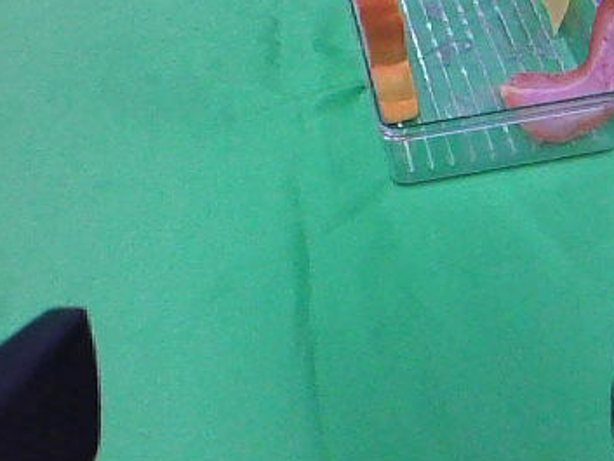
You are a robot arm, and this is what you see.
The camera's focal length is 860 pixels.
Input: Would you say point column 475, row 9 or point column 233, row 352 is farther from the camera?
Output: point column 475, row 9
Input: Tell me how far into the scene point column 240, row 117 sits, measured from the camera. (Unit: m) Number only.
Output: 0.486
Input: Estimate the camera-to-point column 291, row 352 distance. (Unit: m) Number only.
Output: 0.401
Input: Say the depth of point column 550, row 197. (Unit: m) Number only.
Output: 0.432
